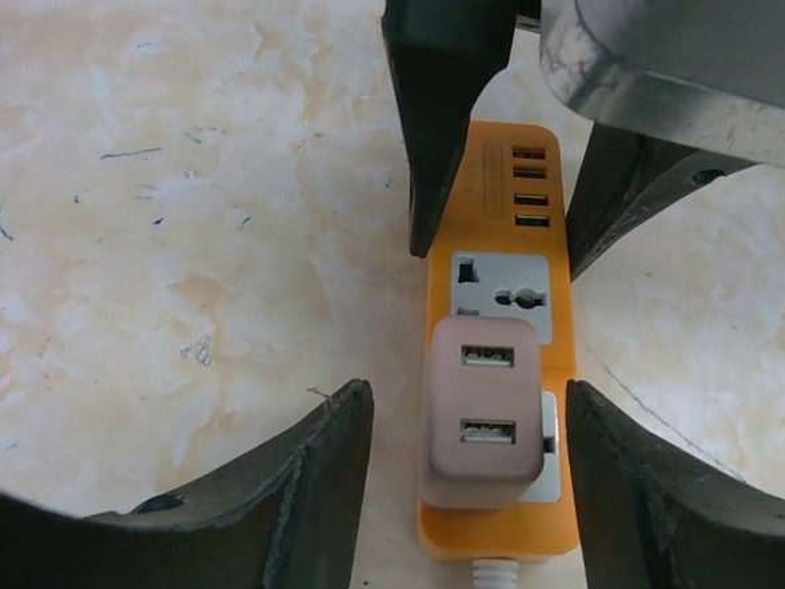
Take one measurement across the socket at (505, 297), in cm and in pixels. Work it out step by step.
Physical size ≈ 3.4 cm
Opposite edges: (450, 295), (550, 299)
Apparent size = √((550 - 450)² + (299 - 295)²) = 100 px
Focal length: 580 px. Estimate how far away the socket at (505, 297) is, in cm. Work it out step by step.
Distance from the camera = focal length · physical size / apparent size = 580 · 3.4 / 100 = 19.7 cm
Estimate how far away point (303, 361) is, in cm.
21.0
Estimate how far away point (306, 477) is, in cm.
8.8
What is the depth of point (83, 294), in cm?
21.4
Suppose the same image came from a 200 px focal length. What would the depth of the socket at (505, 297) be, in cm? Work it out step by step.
Distance from the camera = focal length · physical size / apparent size = 200 · 3.4 / 100 = 6.8 cm
